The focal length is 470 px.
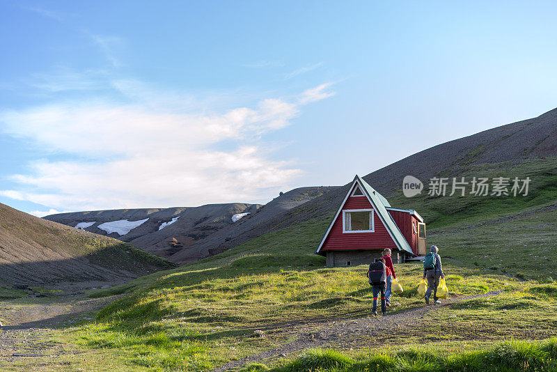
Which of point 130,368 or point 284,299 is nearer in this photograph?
point 130,368

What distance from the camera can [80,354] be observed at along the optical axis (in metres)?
17.3

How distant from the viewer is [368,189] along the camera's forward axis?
1753 inches

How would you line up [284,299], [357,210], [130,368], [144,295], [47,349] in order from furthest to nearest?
[357,210] → [144,295] → [284,299] → [47,349] → [130,368]

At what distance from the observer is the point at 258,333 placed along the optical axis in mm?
17891

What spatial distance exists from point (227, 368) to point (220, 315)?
30.9ft

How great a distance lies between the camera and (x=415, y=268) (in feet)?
119

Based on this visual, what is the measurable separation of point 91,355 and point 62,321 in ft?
62.5

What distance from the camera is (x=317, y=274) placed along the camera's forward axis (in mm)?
36219

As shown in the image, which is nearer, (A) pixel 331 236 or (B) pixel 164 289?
(B) pixel 164 289

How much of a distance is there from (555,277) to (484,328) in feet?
70.6

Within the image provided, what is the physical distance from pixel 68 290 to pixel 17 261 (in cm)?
1585

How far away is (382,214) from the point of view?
42.9 metres

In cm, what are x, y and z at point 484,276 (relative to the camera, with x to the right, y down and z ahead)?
(1430, 627, 3253)

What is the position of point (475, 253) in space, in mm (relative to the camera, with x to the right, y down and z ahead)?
(19726, 6808, 46938)

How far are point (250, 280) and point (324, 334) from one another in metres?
18.4

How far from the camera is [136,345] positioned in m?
18.0

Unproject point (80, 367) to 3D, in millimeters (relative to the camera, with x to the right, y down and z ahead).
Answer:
(-6276, 5746, 14828)

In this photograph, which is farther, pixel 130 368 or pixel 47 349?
pixel 47 349

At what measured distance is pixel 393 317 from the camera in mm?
19156

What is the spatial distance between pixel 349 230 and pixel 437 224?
41.8 metres

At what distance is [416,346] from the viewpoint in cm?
1301

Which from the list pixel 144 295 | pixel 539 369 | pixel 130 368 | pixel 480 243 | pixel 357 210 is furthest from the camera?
pixel 480 243
